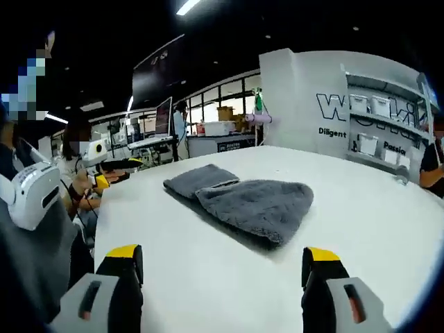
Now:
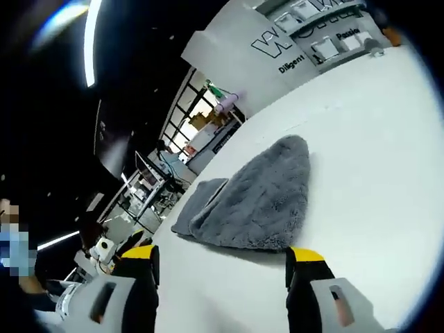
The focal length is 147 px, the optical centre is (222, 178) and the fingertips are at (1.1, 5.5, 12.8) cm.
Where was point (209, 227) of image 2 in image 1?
[220, 204]
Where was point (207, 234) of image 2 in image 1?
[216, 207]
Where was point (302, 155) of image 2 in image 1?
[308, 202]
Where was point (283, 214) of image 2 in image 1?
[284, 226]
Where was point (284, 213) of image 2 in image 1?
[285, 226]
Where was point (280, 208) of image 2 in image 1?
[284, 222]
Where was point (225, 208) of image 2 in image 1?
[238, 198]
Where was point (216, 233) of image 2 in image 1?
[224, 211]
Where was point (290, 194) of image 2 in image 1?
[293, 218]
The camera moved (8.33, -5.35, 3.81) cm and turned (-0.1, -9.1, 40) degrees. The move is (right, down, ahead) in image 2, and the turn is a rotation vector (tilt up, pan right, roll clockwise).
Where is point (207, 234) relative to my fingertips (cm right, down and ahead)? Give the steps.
Match in image 1: (216, 207)
Lens distortion: small
Corrected for the turn = (216, 207) rotated by (0.1, 9.1, -40) degrees = (258, 196)
Shift in x = 258 - 207 = 51 px
Pixels from centre = 258 - 222 = 36 px
Depth = (focal length · move right - pixels from centre · move ahead) / shift = (147 · 8.33 - 36 · 3.81) / 51 = (1224.51 - 137.16) / 51 = 1087.35 / 51 = 21.3 cm
Right of the camera ≈ -2.3 cm
Down from the camera ≈ 8.5 cm
From the fingertips = (right, down, depth) - fingertips = (-2.3, 8.5, 21.3) - (1.1, 5.5, 12.8) = (-3.4, 3.0, 8.5) cm
If I closed now, would that point be between the fingertips? no
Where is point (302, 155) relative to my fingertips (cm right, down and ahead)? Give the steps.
Match in image 1: (308, 202)
Lens distortion: too large to triangulate
Depth by eye ≈ 17.7 cm
Right of the camera ≈ 10.7 cm
Down from the camera ≈ -3.1 cm
From the fingertips = (right, down, depth) - fingertips = (10.7, -3.1, 17.7) - (1.1, 5.5, 12.8) = (9.6, -8.6, 4.9) cm
If I closed now, would that point be between the fingertips? no
